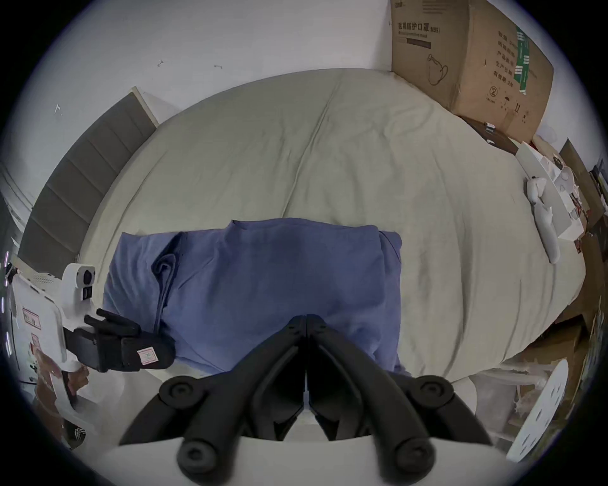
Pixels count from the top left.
The spot at <355, 218> and the spot at <235, 138> differ in depth, and the closer of them is the spot at <355, 218>.
The spot at <252, 148> and the spot at <219, 217> differ in depth, and the closer of them is the spot at <219, 217>.
The spot at <271, 301> and the spot at <321, 164> differ in depth, and the closer of them is the spot at <271, 301>.
The spot at <412, 292> sits 15.5 centimeters from the camera.
Taking depth into account, the spot at <235, 138> and the spot at <355, 218> are 32.1 centimeters apart.
